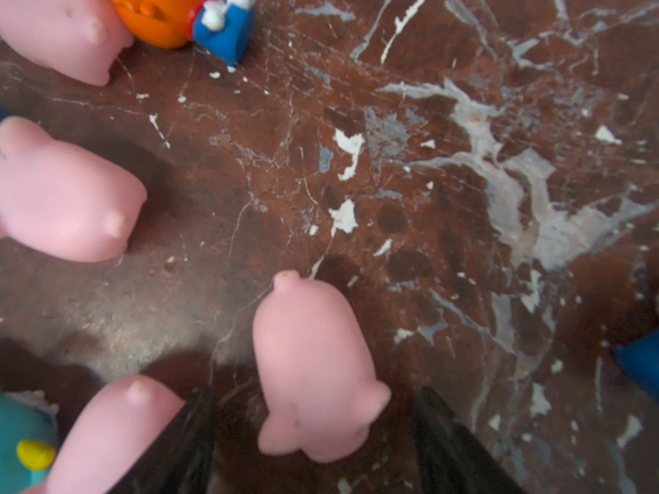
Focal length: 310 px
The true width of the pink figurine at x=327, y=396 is 31 millimetres.
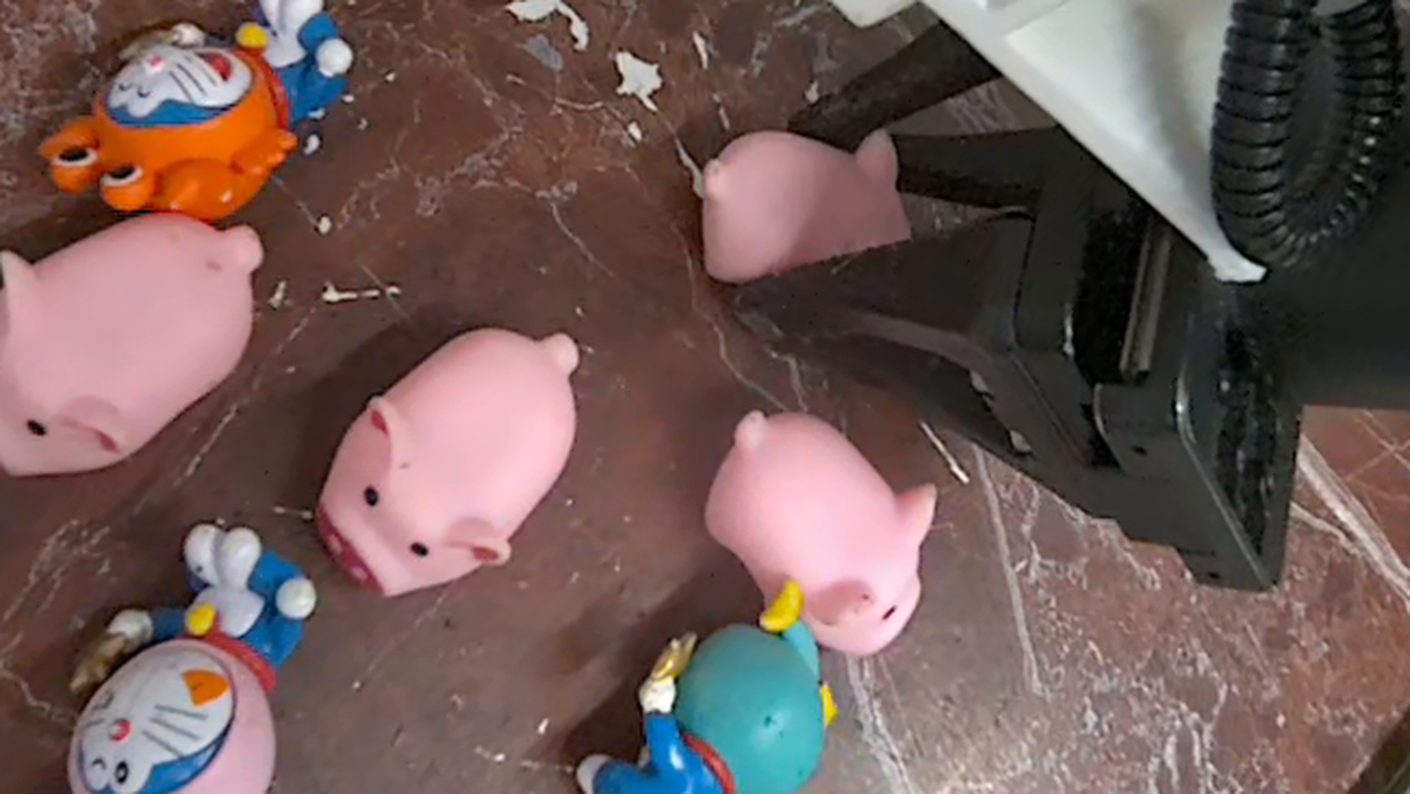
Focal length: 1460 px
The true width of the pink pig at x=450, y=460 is 32 millimetres.
